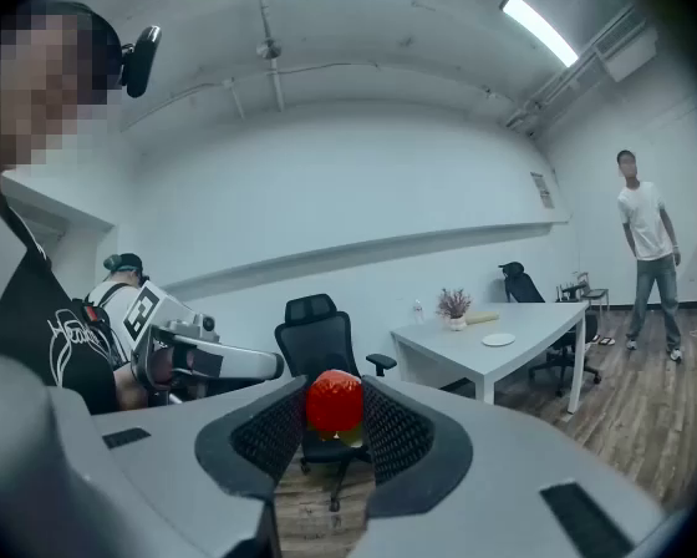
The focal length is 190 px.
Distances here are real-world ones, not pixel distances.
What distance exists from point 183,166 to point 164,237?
71.4 centimetres

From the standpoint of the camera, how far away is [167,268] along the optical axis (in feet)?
3.863

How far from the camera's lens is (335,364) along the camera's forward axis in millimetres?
1192

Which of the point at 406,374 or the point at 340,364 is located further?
the point at 406,374

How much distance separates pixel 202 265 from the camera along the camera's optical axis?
123.0cm

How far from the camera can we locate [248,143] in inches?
53.72

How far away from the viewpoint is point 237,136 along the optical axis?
4.445ft

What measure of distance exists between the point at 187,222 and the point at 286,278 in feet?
3.272

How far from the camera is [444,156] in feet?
5.403

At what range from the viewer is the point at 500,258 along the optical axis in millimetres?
1773

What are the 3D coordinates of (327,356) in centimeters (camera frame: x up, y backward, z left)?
(-53.0, -121.3, 13.7)

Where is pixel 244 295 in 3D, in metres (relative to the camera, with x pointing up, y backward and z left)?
(-0.130, -1.377, 0.832)

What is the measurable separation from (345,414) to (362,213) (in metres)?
1.475

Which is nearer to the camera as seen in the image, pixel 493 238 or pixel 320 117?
pixel 320 117

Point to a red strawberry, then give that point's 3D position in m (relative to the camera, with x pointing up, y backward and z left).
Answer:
(336, 405), at (-0.068, -0.090, 0.006)

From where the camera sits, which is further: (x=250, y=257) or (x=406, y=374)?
(x=406, y=374)

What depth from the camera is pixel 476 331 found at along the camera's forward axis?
96.0 centimetres

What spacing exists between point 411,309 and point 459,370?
907 mm
